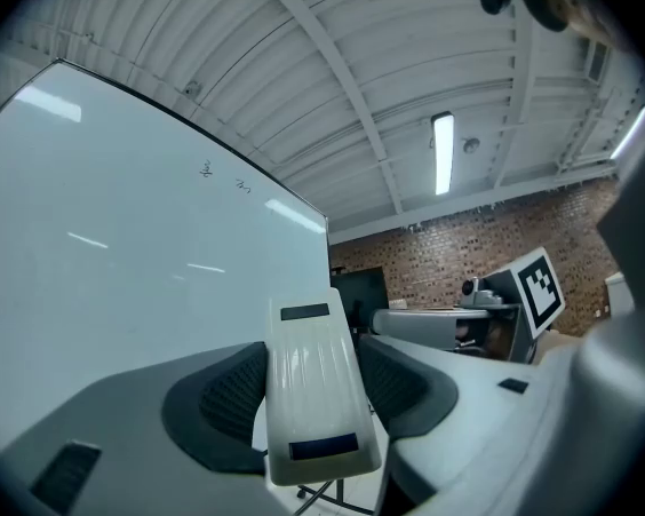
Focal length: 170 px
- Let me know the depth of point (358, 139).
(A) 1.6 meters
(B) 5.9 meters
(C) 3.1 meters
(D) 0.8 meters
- (A)
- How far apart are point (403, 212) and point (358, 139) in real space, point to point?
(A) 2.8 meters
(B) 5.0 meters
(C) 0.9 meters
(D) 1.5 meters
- (D)
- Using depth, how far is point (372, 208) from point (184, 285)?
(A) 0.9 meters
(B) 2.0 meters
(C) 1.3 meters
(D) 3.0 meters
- (D)
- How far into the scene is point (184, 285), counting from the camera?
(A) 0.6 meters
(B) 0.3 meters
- (B)
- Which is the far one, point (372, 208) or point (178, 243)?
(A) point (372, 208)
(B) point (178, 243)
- (A)
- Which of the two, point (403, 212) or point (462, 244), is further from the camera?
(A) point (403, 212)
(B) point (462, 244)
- (A)
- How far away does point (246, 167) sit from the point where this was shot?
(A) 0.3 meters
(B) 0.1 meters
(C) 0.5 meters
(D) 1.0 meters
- (C)
